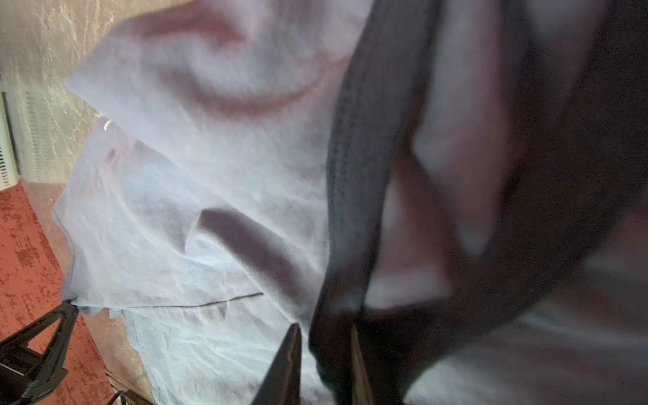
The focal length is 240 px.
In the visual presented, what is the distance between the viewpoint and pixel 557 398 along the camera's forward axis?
7.3 centimetres

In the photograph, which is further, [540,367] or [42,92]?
[42,92]

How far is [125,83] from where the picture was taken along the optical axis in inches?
3.45

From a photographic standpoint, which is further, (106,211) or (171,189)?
(106,211)

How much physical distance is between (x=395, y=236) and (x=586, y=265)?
0.152ft

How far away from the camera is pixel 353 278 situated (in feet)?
0.289

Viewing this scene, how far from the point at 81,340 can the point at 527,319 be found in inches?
34.63

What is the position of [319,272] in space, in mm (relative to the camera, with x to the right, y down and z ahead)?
(-2, 28, 108)

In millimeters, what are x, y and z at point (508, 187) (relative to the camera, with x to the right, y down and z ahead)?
(50, -4, 66)

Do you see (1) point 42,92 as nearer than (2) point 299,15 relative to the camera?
No

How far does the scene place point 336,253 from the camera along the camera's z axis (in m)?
0.088

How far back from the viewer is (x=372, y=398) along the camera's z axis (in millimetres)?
61

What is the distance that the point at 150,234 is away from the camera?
0.144 metres

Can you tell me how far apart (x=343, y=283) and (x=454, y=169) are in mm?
51

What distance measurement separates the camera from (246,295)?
0.435 ft

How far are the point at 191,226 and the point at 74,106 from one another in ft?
0.731

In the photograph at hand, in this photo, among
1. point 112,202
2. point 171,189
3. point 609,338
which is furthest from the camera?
point 112,202

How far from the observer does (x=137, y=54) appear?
0.276ft

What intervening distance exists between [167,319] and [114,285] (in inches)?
3.79

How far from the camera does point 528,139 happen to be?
0.202 ft

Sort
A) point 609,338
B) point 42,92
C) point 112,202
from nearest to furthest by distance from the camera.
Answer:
point 609,338 → point 112,202 → point 42,92

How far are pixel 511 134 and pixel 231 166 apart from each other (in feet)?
0.268

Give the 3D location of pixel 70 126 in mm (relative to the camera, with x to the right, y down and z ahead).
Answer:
(-264, -75, 252)
